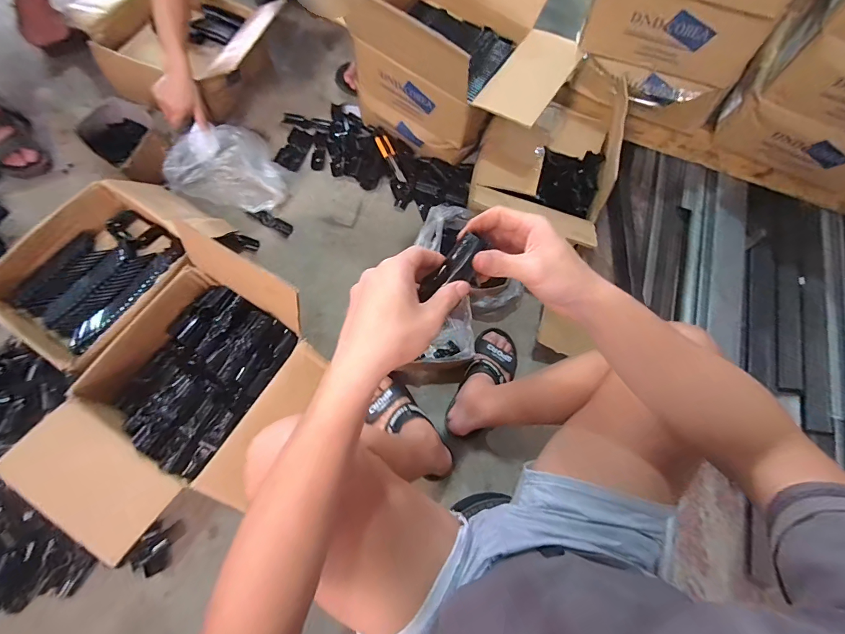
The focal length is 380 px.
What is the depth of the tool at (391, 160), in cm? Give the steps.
Edges: (378, 135), (405, 183)
Real size parallel to the image plane ≈ 14.3 cm
Size in pixels = √((405 - 378)² + (183 - 135)²) = 55 px
Distance from the camera = focal length · real size / size in pixels = 380 · 14.3 / 55 = 98.8 cm
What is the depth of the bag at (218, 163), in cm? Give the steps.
Edges: (163, 162), (288, 192)
Real size parallel to the image plane ≈ 32.9 cm
Size in pixels = √((288 - 163)² + (192 - 162)²) = 129 px
Distance from the camera = focal length · real size / size in pixels = 380 · 32.9 / 129 = 96.9 cm
